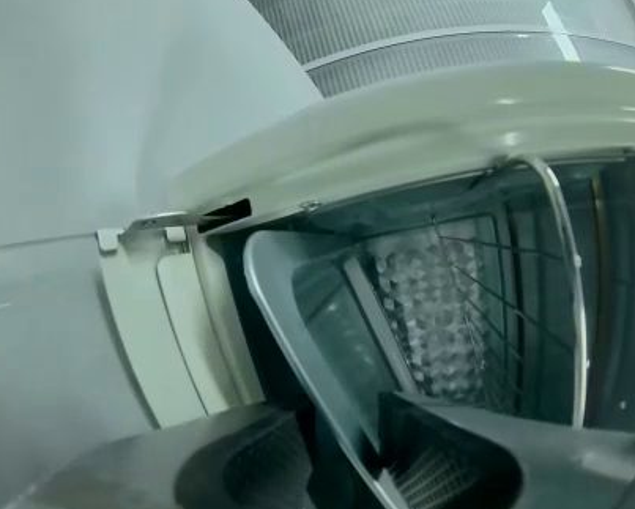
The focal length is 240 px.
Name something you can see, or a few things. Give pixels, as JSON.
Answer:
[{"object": "grey metal baking tray", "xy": [303, 339]}]

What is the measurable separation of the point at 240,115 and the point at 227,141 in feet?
0.139

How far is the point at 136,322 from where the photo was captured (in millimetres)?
65

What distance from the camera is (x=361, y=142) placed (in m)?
0.062

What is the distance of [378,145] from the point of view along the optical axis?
0.062 m

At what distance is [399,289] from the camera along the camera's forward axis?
29.3 centimetres

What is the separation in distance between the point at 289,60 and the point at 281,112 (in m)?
0.168

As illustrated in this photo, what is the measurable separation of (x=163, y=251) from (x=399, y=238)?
26.3cm

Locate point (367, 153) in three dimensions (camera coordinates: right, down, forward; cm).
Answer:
(1.4, -2.9, 6.4)

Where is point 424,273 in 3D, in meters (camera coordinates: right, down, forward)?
(0.135, 0.023, 0.280)

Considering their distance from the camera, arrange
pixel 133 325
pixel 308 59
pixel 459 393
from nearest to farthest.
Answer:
1. pixel 133 325
2. pixel 459 393
3. pixel 308 59

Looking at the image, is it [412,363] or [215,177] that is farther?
[412,363]

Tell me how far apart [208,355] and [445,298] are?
0.279 meters

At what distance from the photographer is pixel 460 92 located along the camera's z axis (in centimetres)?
4.9

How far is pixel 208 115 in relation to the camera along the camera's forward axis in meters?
0.153

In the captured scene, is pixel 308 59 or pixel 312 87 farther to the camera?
pixel 308 59

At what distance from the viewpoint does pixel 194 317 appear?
0.275 ft

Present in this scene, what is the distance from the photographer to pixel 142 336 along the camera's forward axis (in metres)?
0.065
